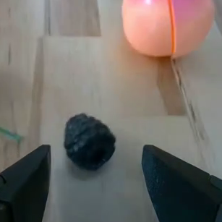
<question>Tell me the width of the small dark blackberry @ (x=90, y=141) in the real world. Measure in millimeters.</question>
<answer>My estimate is 26 millimeters.</answer>
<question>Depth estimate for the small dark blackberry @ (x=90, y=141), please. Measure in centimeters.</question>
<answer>Around 10.2 centimeters.</answer>
